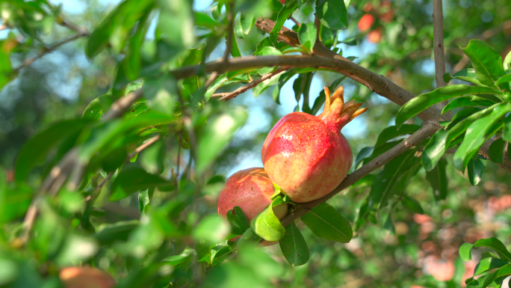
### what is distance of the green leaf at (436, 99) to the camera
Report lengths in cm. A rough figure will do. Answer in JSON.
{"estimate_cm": 41}

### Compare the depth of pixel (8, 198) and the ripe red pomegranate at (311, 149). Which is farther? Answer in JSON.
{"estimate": "ripe red pomegranate at (311, 149)"}

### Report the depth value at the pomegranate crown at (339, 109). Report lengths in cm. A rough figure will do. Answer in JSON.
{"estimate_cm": 46}

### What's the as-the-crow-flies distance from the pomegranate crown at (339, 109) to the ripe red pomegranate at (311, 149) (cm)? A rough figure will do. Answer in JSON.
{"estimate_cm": 6}

